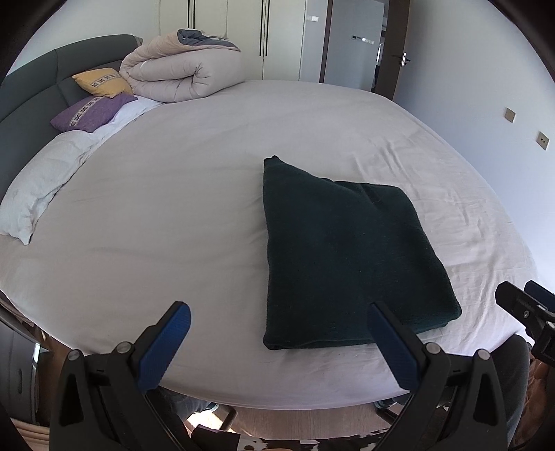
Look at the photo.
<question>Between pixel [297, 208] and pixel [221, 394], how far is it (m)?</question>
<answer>Somewhere around 0.245 m.</answer>
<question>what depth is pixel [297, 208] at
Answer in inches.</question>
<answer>It's 11.4 in away.</answer>
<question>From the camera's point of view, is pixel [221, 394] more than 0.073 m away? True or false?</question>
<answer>true</answer>
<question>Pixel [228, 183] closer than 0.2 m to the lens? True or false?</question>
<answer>false</answer>
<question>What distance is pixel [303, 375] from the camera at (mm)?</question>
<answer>180 mm.</answer>
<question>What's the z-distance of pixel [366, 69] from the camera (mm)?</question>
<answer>It's roughly 2092 mm from the lens.</answer>
